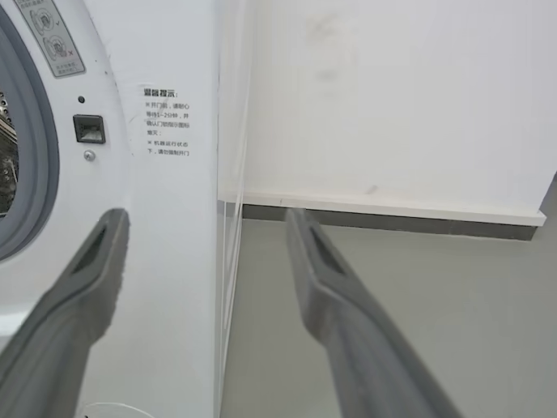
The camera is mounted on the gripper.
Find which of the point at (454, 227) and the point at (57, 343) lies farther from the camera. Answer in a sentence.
Looking at the point at (454, 227) and the point at (57, 343), the one further back is the point at (454, 227).
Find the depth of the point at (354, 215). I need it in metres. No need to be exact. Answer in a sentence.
The camera's distance to the point at (354, 215) comes out to 1.01 metres.
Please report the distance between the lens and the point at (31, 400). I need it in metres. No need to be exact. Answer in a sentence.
From the viewpoint of this photo, the point at (31, 400) is 0.06 metres away.
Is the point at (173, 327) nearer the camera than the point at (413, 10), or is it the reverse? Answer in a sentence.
The point at (173, 327) and the point at (413, 10) differ in depth, and the closer of them is the point at (173, 327).
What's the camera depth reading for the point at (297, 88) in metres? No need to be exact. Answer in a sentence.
Looking through the camera, the point at (297, 88) is about 0.84 metres away.
